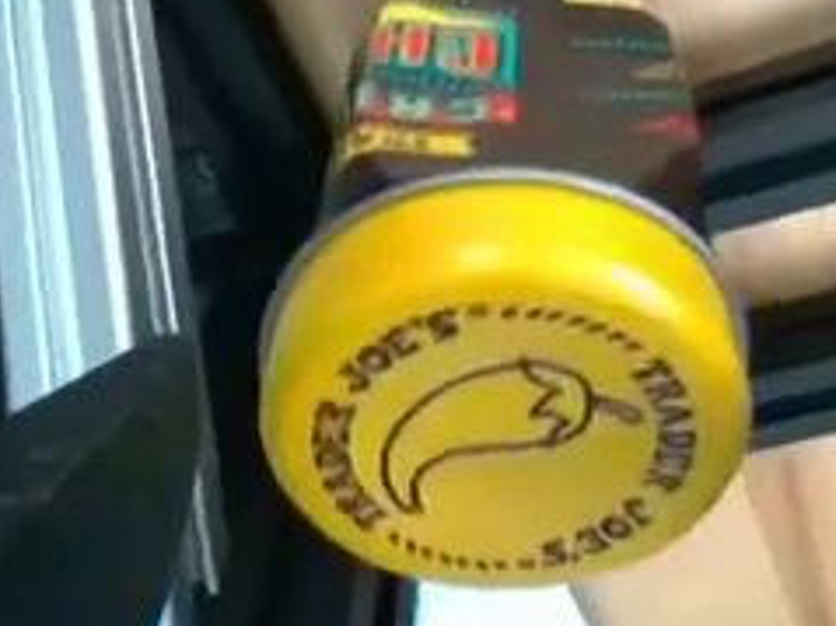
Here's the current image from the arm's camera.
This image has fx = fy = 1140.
width of the yellow lid at <501, 414> (cm): 5
